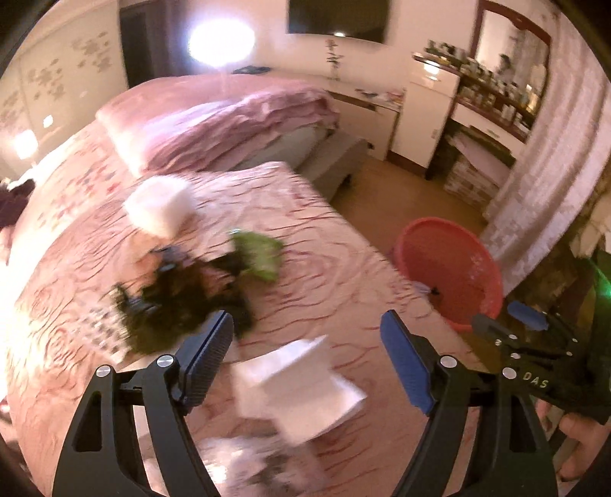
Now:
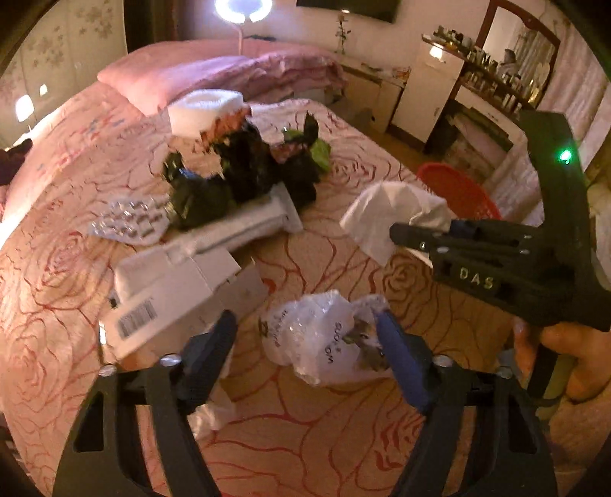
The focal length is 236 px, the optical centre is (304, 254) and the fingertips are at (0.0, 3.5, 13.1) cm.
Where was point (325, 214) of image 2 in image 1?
[263, 338]
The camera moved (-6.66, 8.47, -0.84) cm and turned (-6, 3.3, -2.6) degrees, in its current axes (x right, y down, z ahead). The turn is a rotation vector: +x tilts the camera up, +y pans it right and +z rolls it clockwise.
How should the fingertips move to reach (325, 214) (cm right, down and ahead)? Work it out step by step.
In image 1: (263, 338)
Lens distortion: small
With the camera's turn undone = (263, 338) rotated by (6, -3.3, 2.6) degrees = (247, 310)
Parallax in y = 310 - 214 = 96 px
Pixels from centre = 310 - 254 = 56 px
Depth = (focal length * move down - pixels from centre * move ahead) / parallax = (236 * 8.47 - 56 * (-0.84)) / 96 = (1998.92 - (-47.04)) / 96 = 2045.96 / 96 = 21.3 cm
Right of the camera = (x - centre x) * depth / focal length = (325 - 304) * 21.3 / 236 = 1.9 cm
Down from the camera = (y - centre y) * depth / focal length = (214 - 254) * 21.3 / 236 = -3.6 cm
From the fingertips = (right, down, depth) - fingertips = (1.9, -3.6, 21.3) - (0.0, 3.5, 13.1) = (1.9, -7.1, 8.2) cm
If I closed now, would that point be between the fingertips? no
